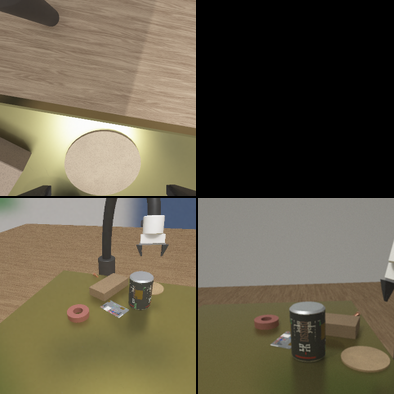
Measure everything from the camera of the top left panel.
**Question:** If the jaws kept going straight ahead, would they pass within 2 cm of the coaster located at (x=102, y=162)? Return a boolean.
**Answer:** false

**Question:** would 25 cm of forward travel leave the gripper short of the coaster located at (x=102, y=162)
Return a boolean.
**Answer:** false

